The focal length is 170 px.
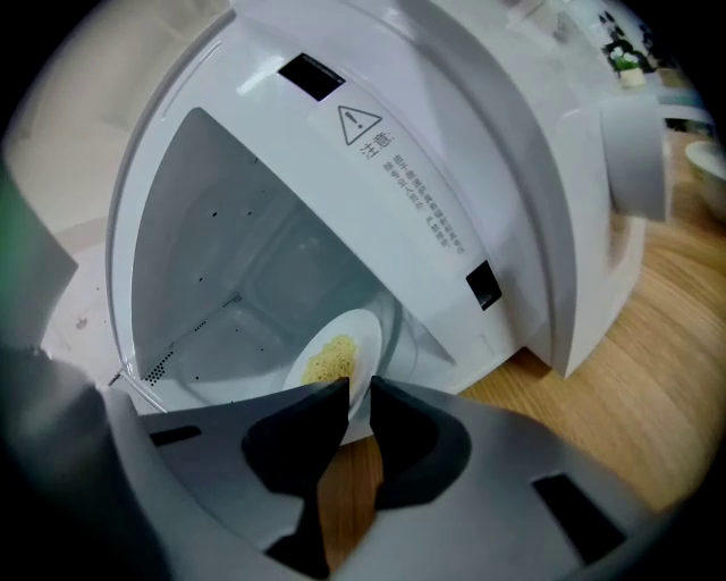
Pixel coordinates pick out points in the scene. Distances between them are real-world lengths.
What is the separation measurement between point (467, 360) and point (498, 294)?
42mm

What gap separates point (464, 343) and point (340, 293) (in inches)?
11.03

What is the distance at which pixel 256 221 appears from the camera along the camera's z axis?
0.683 ft

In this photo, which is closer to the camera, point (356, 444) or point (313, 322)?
point (356, 444)

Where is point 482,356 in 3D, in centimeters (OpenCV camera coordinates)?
(6.9, 3.7, 8.3)

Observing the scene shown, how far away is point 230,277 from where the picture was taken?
0.847ft

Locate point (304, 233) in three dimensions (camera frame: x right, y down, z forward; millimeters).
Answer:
(-104, -106, 291)

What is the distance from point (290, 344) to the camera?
356mm

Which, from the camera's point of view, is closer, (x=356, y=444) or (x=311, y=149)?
(x=311, y=149)

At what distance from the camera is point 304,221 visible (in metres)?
0.283

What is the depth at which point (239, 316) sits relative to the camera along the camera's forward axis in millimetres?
306

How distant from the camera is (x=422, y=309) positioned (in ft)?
0.220

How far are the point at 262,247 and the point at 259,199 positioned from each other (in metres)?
0.130

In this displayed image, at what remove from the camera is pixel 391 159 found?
43 mm

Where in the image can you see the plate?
(365, 331)

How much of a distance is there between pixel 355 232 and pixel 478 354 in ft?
0.297

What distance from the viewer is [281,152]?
0.137 feet

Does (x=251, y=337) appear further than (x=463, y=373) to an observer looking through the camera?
Yes
